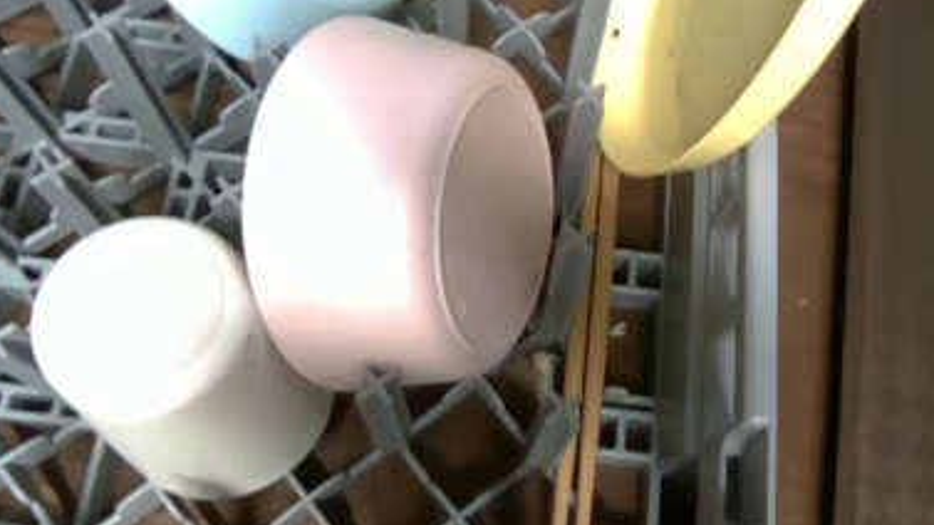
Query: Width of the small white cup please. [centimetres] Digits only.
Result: 5.0
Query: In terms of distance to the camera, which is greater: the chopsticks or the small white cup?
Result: chopsticks
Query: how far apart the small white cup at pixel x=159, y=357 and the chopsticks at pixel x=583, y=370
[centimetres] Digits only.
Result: 15.5
